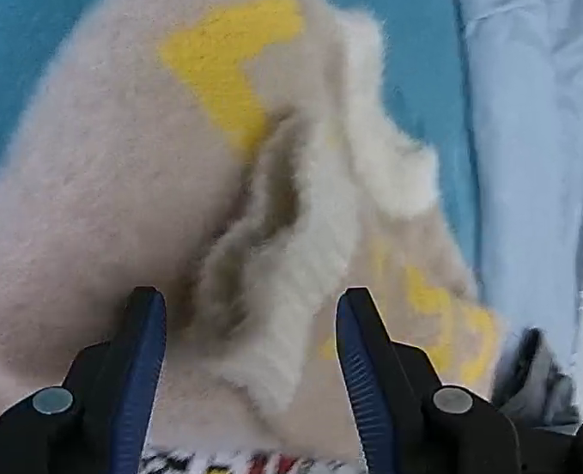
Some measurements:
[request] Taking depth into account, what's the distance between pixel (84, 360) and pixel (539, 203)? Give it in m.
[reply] 0.558 m.
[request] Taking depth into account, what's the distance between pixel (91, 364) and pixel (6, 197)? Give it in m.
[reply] 0.053 m.
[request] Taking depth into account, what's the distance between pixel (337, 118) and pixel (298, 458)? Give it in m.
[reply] 0.143 m.
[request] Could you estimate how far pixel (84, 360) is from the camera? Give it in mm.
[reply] 90 mm.
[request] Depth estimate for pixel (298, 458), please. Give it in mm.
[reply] 213 mm.
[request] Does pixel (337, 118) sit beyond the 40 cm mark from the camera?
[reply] Nope.
